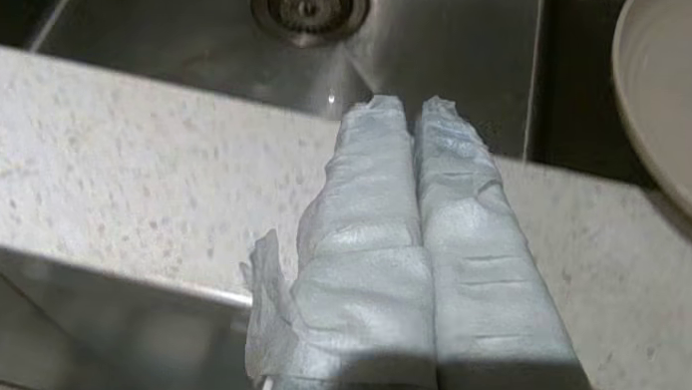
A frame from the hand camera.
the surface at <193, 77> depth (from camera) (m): 0.588
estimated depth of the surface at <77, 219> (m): 0.271
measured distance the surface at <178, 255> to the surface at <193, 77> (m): 0.355
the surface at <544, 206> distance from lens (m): 0.287
